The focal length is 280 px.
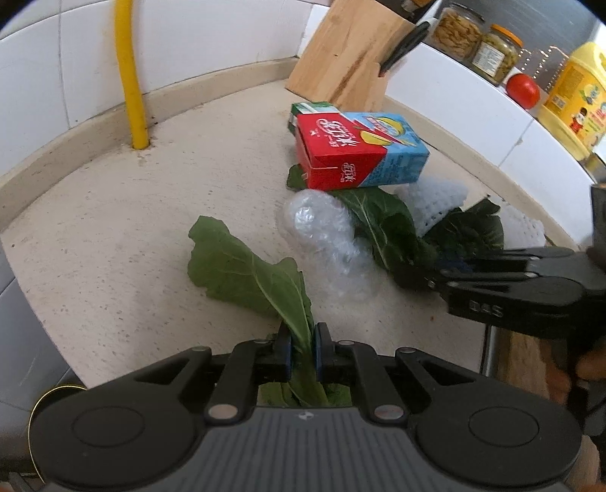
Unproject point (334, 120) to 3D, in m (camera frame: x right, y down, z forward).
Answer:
(0.026, -0.126, 0.224)

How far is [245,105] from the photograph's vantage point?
1.158 ft

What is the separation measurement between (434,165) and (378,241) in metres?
0.281

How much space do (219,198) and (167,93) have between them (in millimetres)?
176

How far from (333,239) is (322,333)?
0.347 feet

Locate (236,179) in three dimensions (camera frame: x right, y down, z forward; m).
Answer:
(-0.065, -0.081, 0.256)

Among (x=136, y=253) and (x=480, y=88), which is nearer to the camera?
(x=136, y=253)

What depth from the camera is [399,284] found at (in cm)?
23.4

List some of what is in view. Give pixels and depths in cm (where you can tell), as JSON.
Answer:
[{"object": "yellow pipe", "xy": [130, 75], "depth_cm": 18.9}, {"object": "dark green leaf", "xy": [382, 223], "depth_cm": 21.5}, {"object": "wooden knife block", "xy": [348, 61], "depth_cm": 33.1}, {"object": "light green leaf", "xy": [243, 264], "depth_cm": 15.3}, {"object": "yellow bottle", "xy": [576, 102]}, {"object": "wooden board", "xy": [523, 359], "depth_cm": 19.5}]

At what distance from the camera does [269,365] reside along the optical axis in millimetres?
93

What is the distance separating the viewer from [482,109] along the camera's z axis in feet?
1.197

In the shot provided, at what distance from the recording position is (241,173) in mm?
263

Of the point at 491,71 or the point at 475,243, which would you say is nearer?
the point at 475,243

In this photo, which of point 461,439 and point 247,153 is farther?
point 247,153

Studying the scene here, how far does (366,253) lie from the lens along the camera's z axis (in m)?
0.229

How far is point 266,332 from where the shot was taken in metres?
0.180

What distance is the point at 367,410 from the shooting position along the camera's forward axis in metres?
0.061

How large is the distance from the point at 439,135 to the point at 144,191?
0.470m
